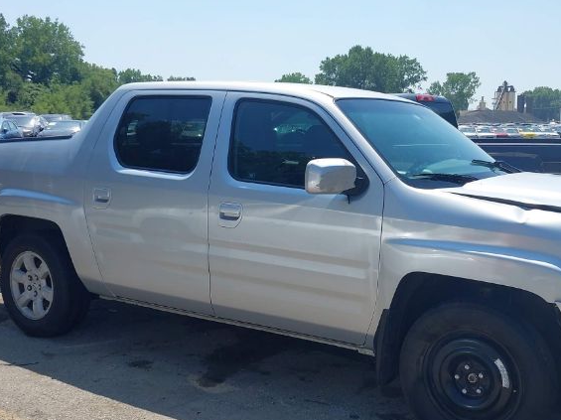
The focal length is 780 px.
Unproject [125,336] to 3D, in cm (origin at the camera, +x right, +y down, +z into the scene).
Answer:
(-120, 98, 612)

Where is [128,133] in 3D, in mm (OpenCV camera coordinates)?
(-1062, -537, 5533)

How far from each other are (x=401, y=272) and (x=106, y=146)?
250cm

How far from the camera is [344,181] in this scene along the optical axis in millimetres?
4142

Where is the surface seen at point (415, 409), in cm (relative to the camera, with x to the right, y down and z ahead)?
(72, 107, 412)

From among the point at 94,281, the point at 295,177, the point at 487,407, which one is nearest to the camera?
the point at 487,407

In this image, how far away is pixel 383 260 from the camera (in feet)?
13.7

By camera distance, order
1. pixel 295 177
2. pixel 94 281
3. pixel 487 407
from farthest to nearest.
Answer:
1. pixel 94 281
2. pixel 295 177
3. pixel 487 407

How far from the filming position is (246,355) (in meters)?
5.61

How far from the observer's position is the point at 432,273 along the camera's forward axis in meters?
4.04

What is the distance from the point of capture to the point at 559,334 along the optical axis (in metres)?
3.85

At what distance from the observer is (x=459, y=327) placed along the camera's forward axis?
12.9 feet

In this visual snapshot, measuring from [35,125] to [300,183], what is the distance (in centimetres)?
3201

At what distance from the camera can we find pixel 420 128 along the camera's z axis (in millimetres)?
5068

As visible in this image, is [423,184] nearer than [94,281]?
Yes

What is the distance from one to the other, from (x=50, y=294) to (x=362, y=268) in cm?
276

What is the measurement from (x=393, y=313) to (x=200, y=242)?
1.39m

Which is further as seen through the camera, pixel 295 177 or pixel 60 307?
pixel 60 307

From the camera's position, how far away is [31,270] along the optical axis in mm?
6015

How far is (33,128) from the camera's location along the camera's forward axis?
112ft

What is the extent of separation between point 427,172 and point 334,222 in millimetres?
642

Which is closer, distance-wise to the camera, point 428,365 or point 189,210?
point 428,365

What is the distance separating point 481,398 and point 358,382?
50.3 inches
